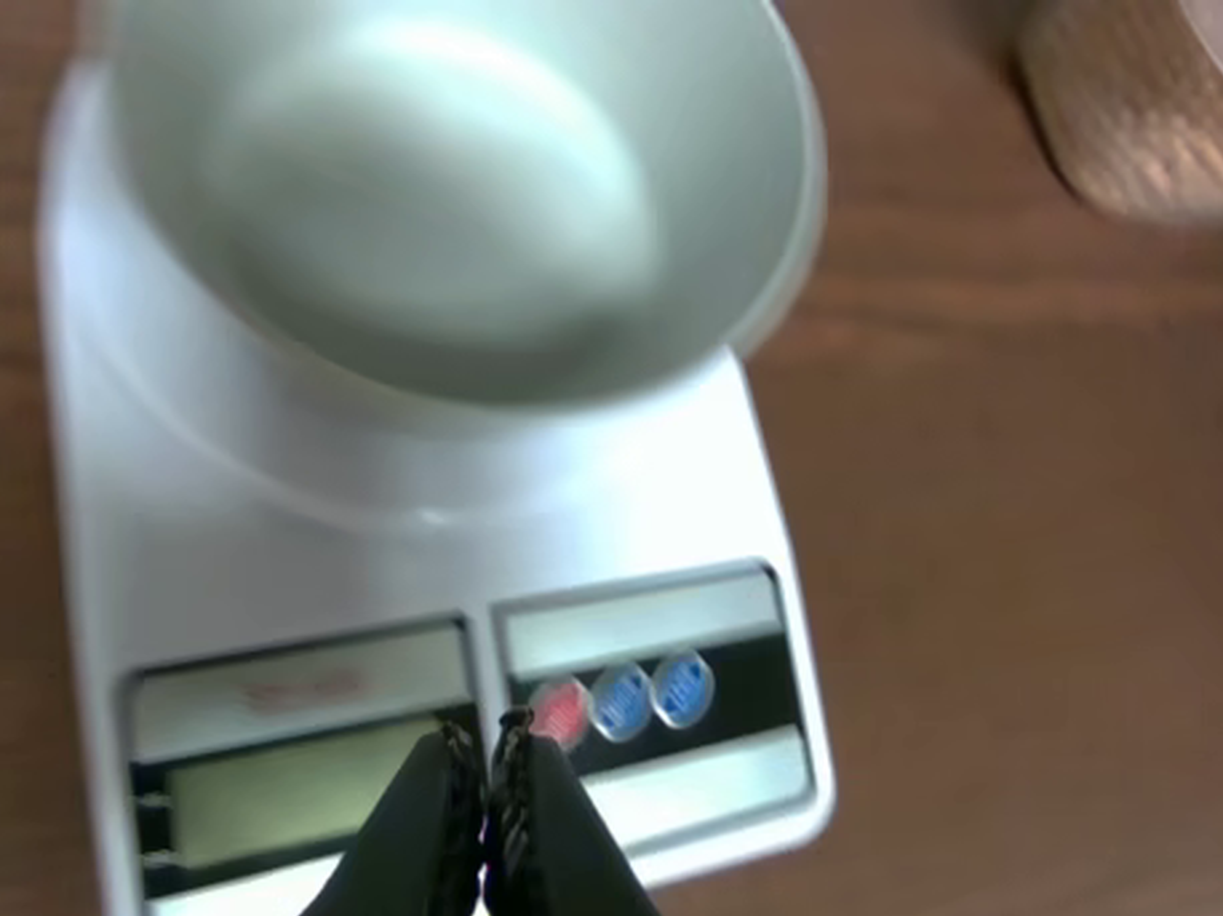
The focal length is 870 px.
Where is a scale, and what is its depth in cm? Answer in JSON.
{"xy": [364, 570], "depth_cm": 17.3}
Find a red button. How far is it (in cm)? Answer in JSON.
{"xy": [559, 698], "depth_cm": 18.1}
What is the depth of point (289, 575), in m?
0.170
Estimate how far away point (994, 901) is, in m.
0.214
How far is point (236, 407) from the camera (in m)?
0.164
